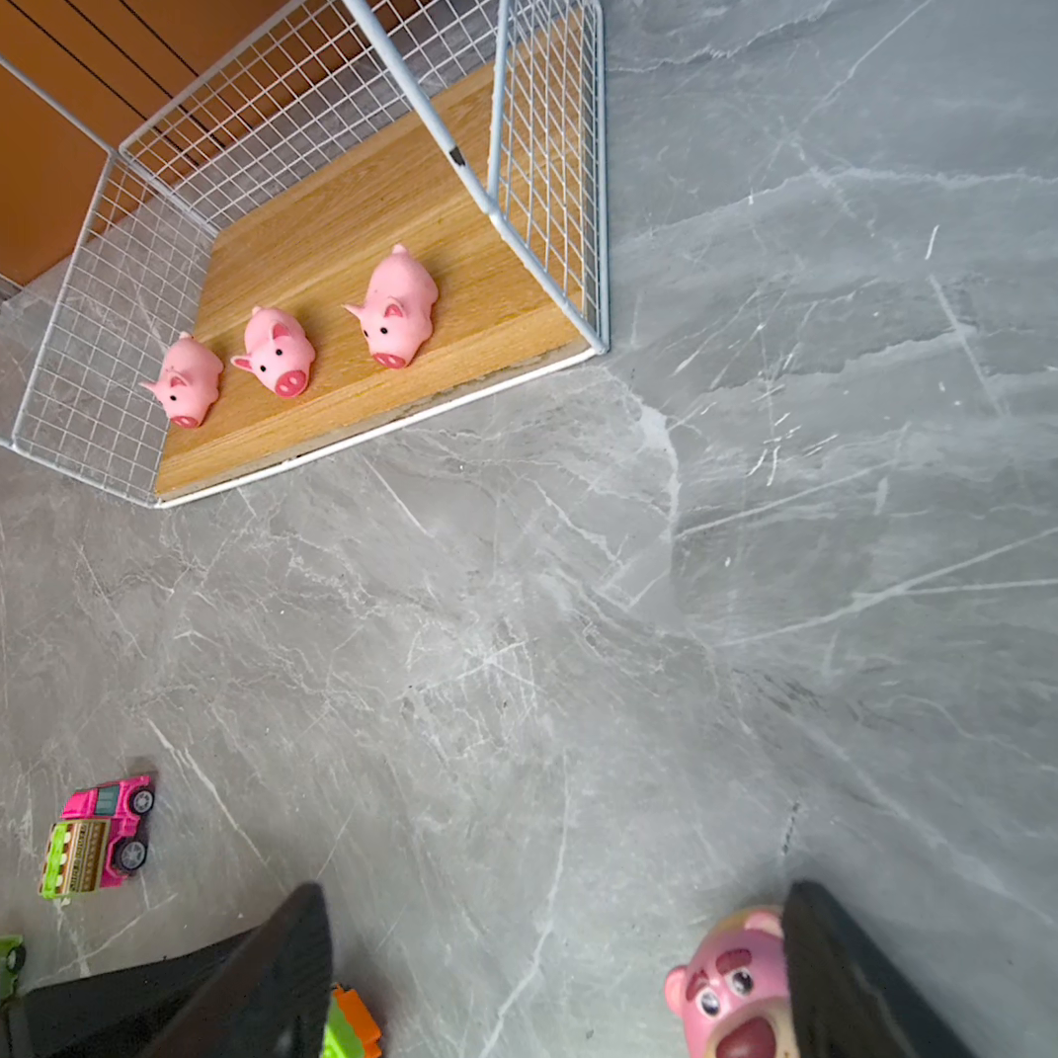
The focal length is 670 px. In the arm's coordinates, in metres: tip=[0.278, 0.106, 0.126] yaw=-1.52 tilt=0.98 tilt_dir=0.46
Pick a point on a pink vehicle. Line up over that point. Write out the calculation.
Pink vehicle: pixel (94, 854)
Spot straight below the gripper: (757, 873)
Error right in the image ≈ -0.294 m
Error up in the image ≈ 0.003 m
Image right, in the arm's axes = (cos(yaw), sin(yaw)) = (cos(-1.52), sin(-1.52)) = (0.051, -0.999)
Image up, in the arm's axes = (-sin(yaw), cos(yaw)) = (0.999, 0.051)
Move = error right · image right + error up · image up = -0.294 · (0.051, -0.999) + 0.003 · (0.999, 0.051) = (-0.012, 0.294) m
Target = tip + move = (0.278, 0.106) + (-0.012, 0.294) = (0.266, 0.400) m
Distance to move = √((-0.012)² + 0.294²) = 0.294 m
Lined up before the move (within 0.02 m)? 0.294 ≥ 0.02, so no
